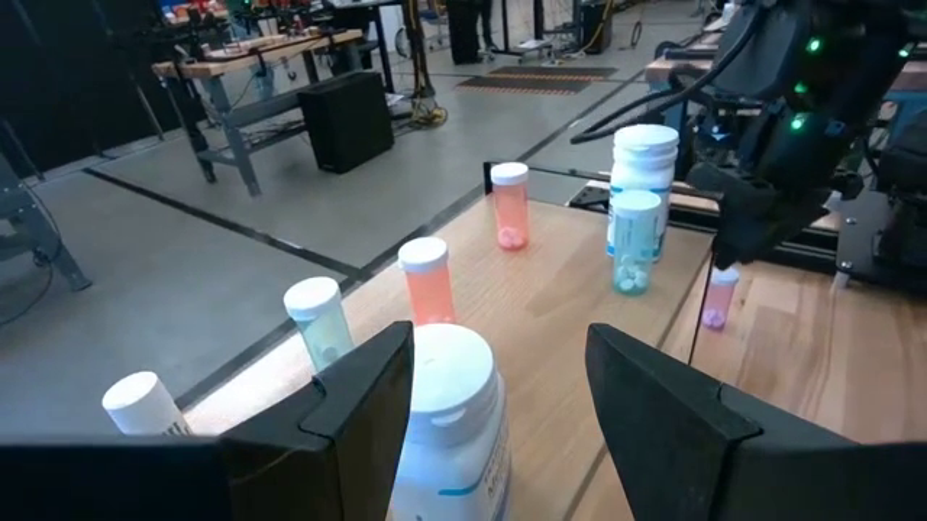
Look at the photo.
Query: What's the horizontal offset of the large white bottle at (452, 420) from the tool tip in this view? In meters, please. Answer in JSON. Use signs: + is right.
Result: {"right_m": -0.014}
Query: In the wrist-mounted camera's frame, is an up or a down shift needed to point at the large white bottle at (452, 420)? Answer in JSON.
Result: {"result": "down"}
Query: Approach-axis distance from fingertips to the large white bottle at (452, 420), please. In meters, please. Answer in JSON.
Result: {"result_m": 0.013}
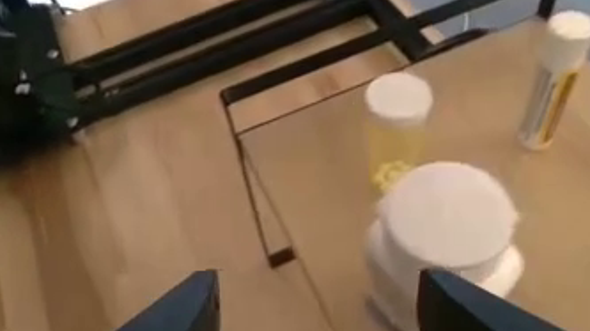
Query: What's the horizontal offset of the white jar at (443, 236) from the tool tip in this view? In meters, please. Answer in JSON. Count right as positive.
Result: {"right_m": 0.041}
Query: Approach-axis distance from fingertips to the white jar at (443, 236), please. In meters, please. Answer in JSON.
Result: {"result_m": 0.063}
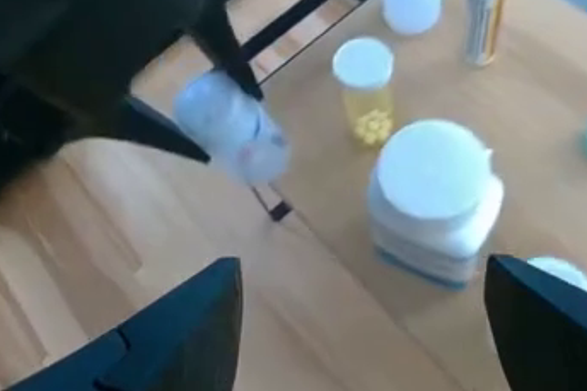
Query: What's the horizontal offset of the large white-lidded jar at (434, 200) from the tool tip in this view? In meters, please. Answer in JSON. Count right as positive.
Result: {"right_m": 0.028}
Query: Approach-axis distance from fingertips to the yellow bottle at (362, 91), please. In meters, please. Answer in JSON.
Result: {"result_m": 0.152}
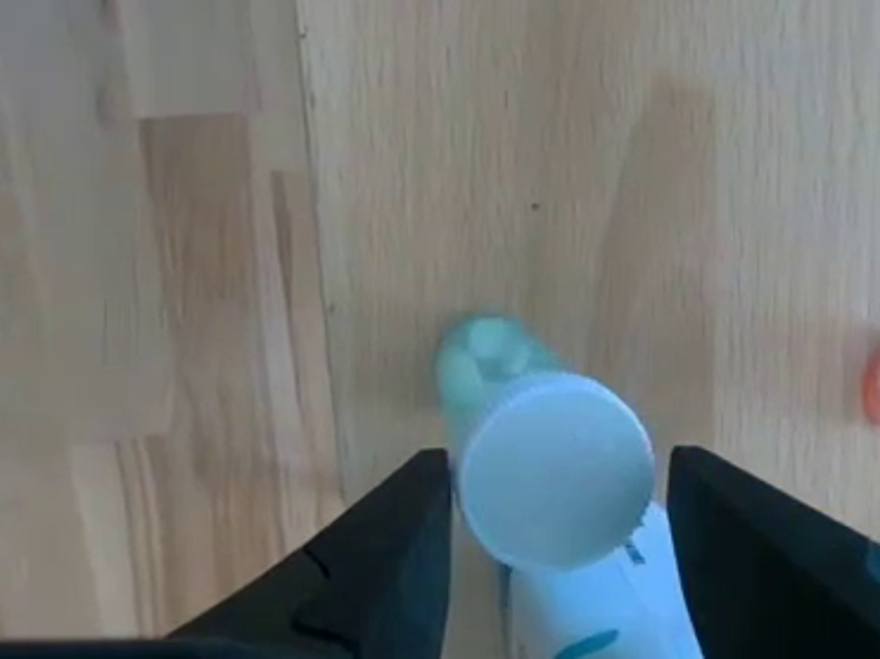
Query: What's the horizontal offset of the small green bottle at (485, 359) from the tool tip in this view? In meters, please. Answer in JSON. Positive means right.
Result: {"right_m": -0.013}
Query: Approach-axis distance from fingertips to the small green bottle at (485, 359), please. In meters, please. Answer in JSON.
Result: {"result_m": 0.043}
